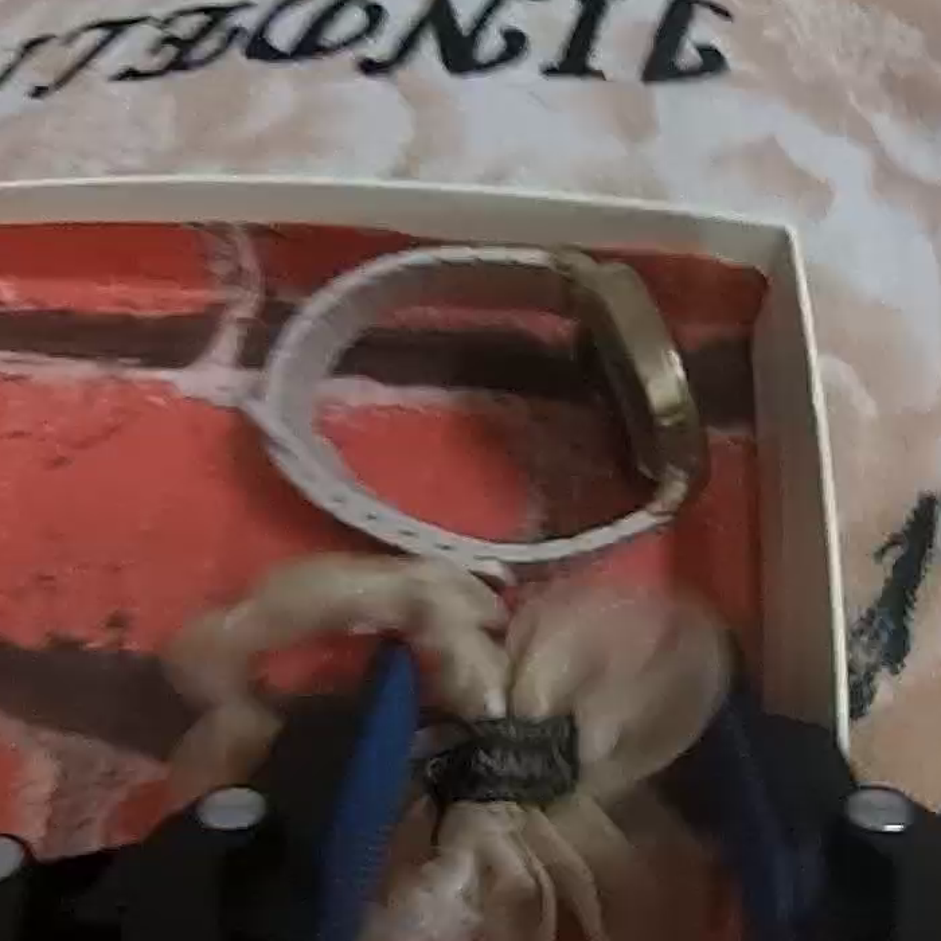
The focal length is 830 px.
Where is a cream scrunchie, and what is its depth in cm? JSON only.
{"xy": [641, 667], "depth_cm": 11.4}
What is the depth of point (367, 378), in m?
0.169
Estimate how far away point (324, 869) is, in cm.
6.6
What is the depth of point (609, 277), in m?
0.134
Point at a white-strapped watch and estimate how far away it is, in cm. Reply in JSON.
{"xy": [492, 278], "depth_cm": 15.6}
